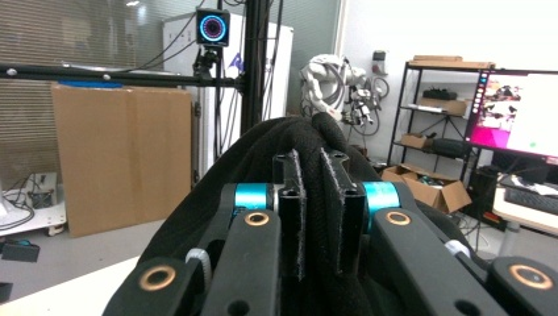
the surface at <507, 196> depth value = 44.6 in
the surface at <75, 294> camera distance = 20.7 in
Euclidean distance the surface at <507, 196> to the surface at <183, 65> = 77.7 in
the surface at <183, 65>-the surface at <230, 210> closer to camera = the surface at <230, 210>
